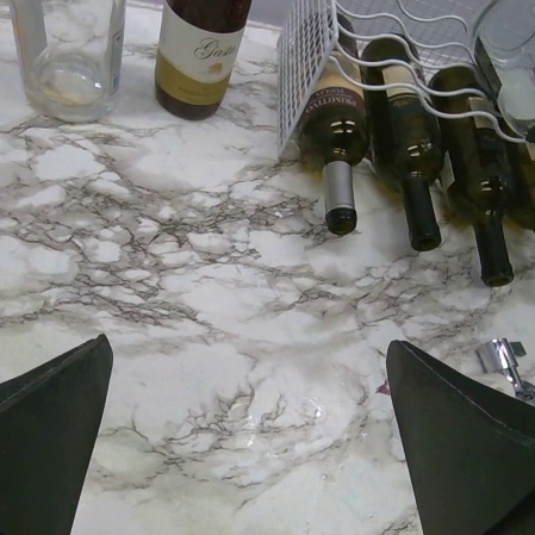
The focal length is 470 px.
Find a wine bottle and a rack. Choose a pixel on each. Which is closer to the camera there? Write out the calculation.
Wine bottle: at (200, 32), depth ≈ 40.8 cm
Rack: at (439, 26), depth ≈ 55.7 cm
Comparison: 40.8 < 55.7
Answer: wine bottle
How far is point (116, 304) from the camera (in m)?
0.37
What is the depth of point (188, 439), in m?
0.34
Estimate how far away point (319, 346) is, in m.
0.42
